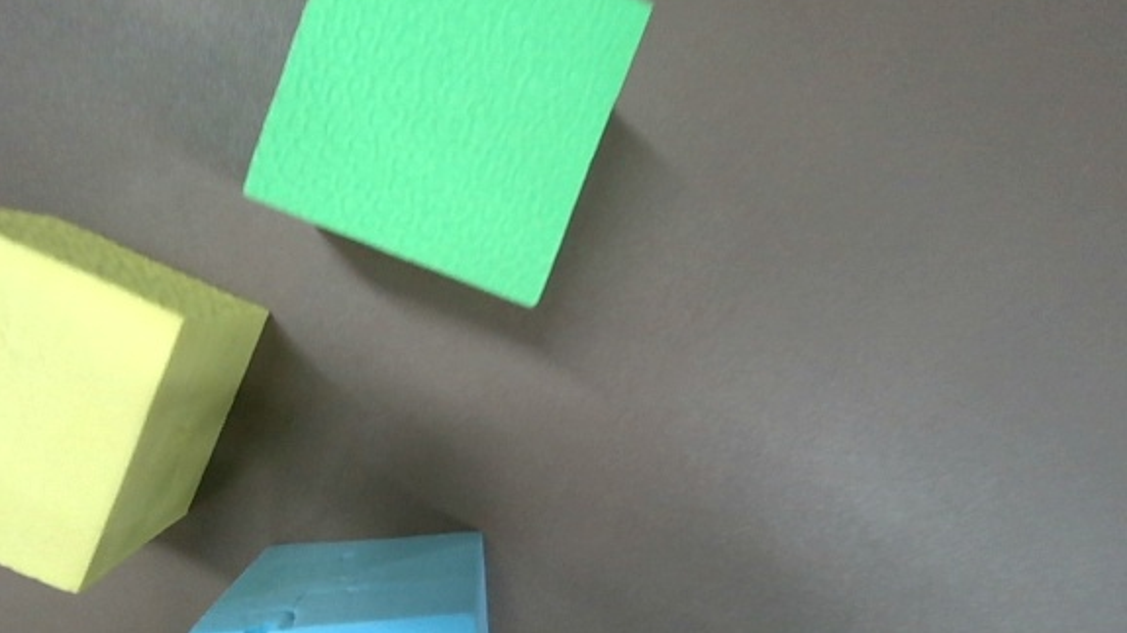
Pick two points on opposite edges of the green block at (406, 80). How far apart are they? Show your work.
Physical span: about 5.9 cm
Edge pixels: (295, 37), (592, 153)
Apparent span = sqrt((592 - 295)^2 + (153 - 37)^2) = 319 px
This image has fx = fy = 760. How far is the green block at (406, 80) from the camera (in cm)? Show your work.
Distance = focal length * physical span / apparent span = 760 * 5.9 / 319 = 14.1 cm
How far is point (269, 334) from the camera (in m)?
0.21
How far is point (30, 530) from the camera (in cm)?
15.2
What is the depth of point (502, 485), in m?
0.21
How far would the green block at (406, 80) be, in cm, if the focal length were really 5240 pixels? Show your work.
Distance = focal length * physical span / apparent span = 5240 * 5.9 / 319 = 96.9 cm
